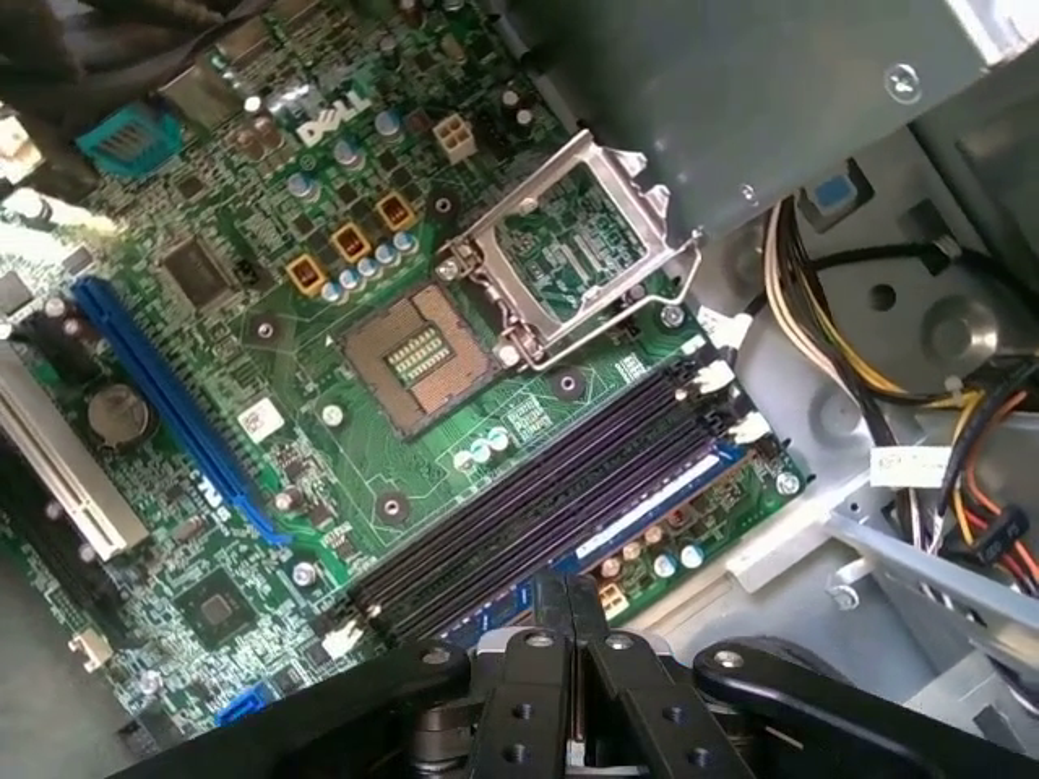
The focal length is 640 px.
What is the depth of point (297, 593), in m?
0.226
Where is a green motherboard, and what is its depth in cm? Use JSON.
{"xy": [362, 438], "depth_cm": 22.4}
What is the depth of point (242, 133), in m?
0.217
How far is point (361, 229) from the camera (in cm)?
21.8
